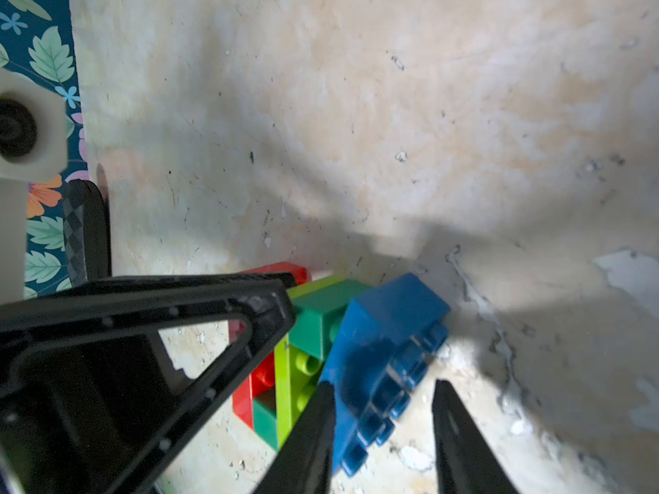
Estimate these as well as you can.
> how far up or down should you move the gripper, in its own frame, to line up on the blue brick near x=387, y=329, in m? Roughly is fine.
up by 0.02
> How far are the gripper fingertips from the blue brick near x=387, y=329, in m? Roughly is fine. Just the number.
0.02
